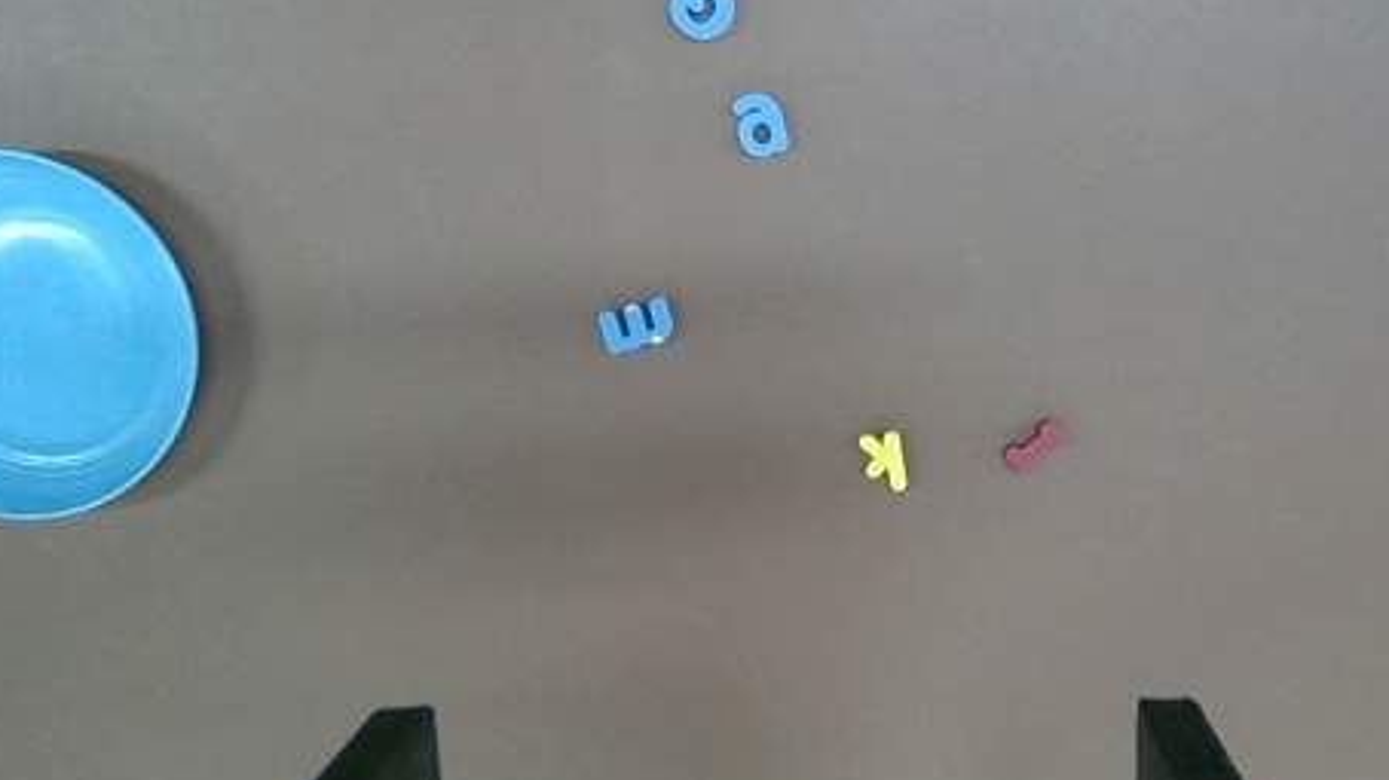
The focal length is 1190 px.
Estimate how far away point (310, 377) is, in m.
0.642
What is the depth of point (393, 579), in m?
0.662
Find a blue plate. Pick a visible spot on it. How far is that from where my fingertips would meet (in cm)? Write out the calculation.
Where the fingertips would meet: at (788, 723), depth ≈ 16.4 cm
Blue plate: at (41, 334), depth ≈ 63.0 cm
Ahead = object depth − fingertip depth = 63.0 − 16.4 = 46.6 cm
Right of the fingertips ≈ -43.2 cm
Down from the fingertips ≈ -3.7 cm
Total distance = √(ahead² + right² + down²) = √(46.6² + (-43.2)² + (-3.7)²) = 63.7 cm
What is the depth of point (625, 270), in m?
0.631
